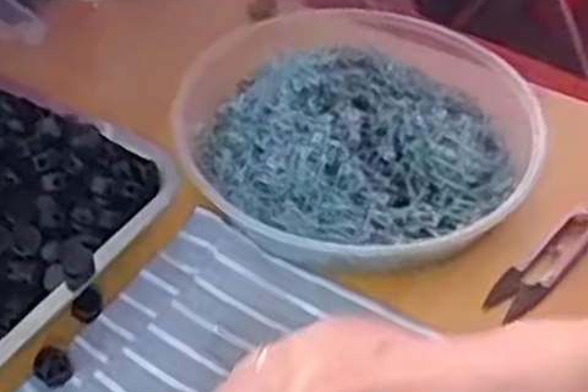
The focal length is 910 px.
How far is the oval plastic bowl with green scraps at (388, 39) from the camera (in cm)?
57.3
